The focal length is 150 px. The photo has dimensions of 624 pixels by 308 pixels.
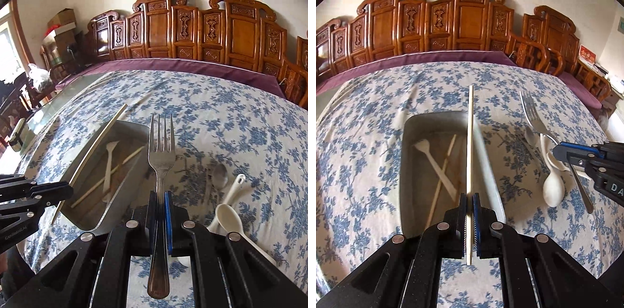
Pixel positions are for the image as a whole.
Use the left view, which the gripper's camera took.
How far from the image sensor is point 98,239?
0.069 m

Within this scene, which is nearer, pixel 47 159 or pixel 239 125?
pixel 239 125

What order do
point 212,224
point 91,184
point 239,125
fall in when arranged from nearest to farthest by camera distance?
1. point 212,224
2. point 91,184
3. point 239,125

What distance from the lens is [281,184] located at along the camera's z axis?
198 millimetres

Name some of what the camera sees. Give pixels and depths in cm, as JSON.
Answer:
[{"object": "tablecloth", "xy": [267, 142], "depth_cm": 26.2}, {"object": "fork", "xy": [160, 154], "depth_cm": 14.3}]

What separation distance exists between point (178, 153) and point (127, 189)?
123mm

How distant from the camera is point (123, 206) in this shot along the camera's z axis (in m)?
0.215

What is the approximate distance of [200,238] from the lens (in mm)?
65

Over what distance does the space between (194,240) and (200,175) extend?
192 millimetres

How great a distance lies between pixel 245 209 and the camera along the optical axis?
0.631 ft

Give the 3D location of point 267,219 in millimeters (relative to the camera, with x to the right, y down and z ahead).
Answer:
(188, 108, 169)

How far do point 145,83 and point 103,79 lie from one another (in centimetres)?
25.1

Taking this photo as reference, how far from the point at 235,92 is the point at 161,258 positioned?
49.3cm

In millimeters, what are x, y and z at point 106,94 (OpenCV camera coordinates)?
(-181, -225, 501)

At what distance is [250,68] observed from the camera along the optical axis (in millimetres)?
769

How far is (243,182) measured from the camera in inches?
8.26

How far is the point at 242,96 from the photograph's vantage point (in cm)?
38.1

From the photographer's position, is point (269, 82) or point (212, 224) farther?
point (269, 82)
